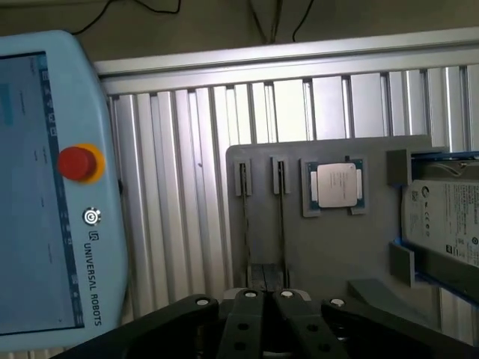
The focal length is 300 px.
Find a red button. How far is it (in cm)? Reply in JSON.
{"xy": [77, 162], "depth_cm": 24.8}
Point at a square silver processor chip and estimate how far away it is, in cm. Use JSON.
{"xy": [337, 179], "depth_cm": 28.3}
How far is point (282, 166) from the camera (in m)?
0.276
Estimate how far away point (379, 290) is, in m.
0.270
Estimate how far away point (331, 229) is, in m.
0.298
